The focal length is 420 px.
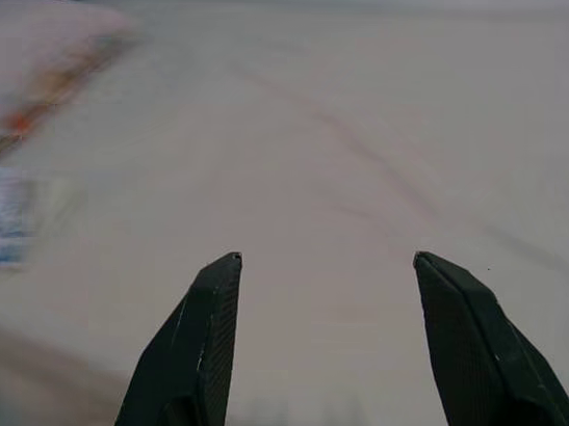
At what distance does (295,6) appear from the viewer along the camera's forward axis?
0.89 meters

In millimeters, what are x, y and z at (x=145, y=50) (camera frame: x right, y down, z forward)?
(-281, -329, 861)

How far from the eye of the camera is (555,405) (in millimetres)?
63

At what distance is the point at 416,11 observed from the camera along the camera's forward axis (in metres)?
0.81

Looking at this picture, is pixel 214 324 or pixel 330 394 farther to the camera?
pixel 330 394

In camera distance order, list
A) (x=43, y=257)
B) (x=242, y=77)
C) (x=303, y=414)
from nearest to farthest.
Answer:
(x=303, y=414), (x=43, y=257), (x=242, y=77)

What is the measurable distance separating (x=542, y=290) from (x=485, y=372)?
365 millimetres

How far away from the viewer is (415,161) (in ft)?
1.72

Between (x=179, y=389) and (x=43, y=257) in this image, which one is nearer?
(x=179, y=389)

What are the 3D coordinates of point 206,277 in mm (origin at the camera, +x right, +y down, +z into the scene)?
(-16, 14, 90)

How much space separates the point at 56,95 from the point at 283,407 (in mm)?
725

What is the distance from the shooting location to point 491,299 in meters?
0.08

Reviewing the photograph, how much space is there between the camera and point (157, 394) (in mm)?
66

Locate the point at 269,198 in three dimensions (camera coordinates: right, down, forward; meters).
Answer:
(-0.017, -0.016, 0.514)

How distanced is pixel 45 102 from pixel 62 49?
0.11 metres

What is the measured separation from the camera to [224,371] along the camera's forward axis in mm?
85

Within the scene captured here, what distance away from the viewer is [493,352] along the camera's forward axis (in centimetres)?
7.0

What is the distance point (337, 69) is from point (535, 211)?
1.404 feet

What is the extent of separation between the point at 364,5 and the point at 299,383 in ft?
2.52

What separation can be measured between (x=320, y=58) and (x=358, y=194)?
0.37 metres

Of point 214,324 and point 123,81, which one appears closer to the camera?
point 214,324

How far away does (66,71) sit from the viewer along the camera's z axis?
2.630ft

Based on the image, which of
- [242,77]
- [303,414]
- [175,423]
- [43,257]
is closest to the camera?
[175,423]
